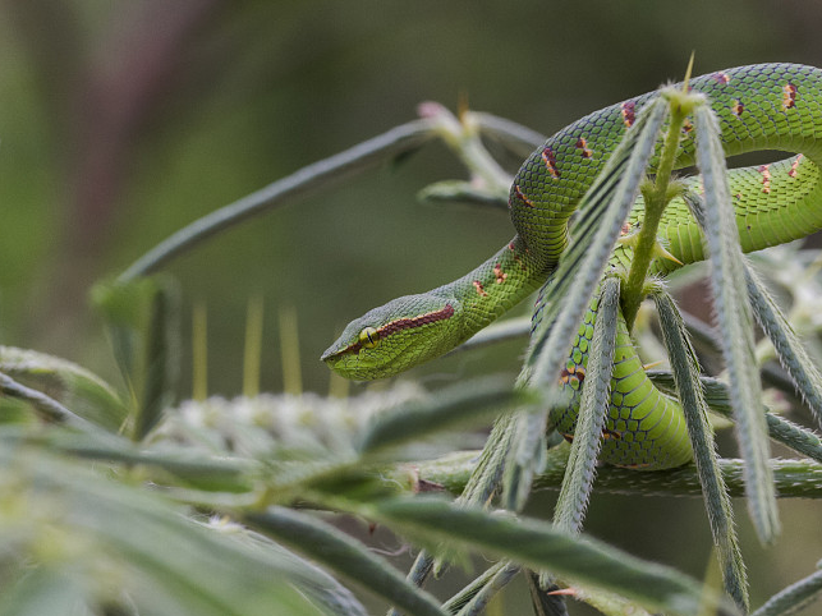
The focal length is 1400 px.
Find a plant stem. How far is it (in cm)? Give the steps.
Position in the image: (655, 205)
Endpoints: (627, 325), (683, 92)
Span in the image = √((683 - 627)² + (325 - 92)²) = 240 px
Physical span ≈ 4.6 cm
Depth = focal length · physical span / span in the image = 1400 · 4.6 / 240 = 26.8 cm
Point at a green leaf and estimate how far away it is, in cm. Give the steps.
Position in the image: (734, 321)
Endpoints: (699, 106), (768, 539)
Span in the image = √((768 - 699)² + (539 - 106)²) = 438 px
Physical span ≈ 7.5 cm
Depth = focal length · physical span / span in the image = 1400 · 7.5 / 438 = 24.0 cm
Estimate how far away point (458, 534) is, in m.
0.22
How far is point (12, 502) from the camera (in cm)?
20.9
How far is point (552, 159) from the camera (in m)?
0.35
